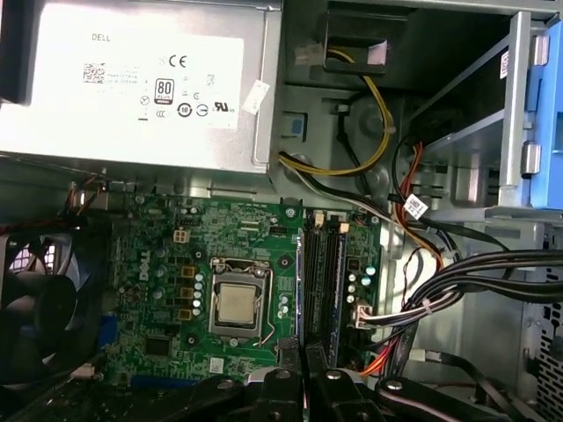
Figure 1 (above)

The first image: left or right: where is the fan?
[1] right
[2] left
2
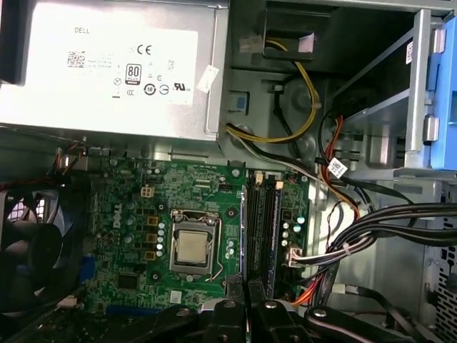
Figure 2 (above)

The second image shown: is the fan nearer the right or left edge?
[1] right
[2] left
2
